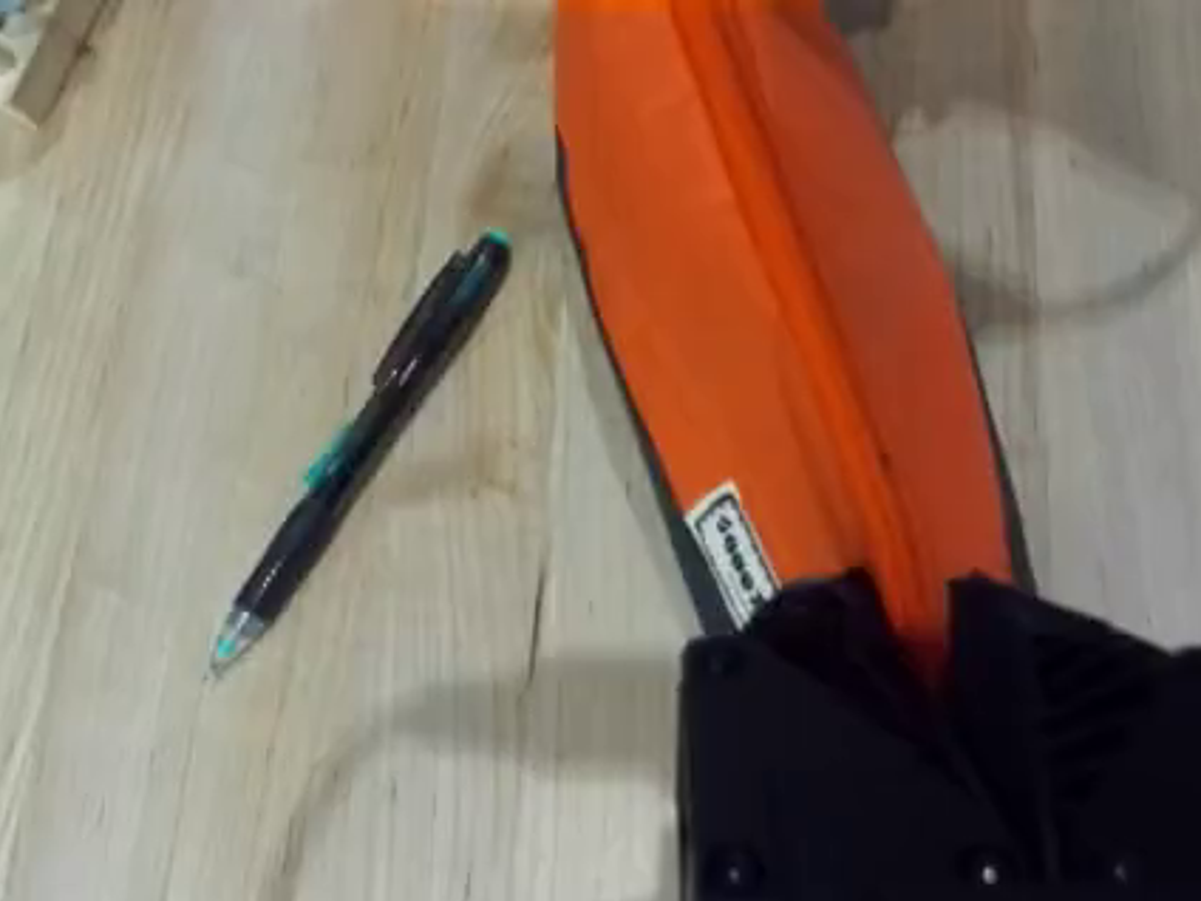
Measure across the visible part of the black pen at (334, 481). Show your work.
Physical size ≈ 14.8 cm
Edge pixels: (211, 666), (500, 232)
Size in pixels = √((500 - 211)² + (666 - 232)²) = 521 px
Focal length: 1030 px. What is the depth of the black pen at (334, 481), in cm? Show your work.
Distance = focal length · physical size / size in pixels = 1030 · 14.8 / 521 = 29.3 cm
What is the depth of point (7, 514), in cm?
30.4
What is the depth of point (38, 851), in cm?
27.6
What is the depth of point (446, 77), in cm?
33.1
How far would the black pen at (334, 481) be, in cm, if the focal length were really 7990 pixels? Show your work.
Distance = focal length · physical size / size in pixels = 7990 · 14.8 / 521 = 227.0 cm
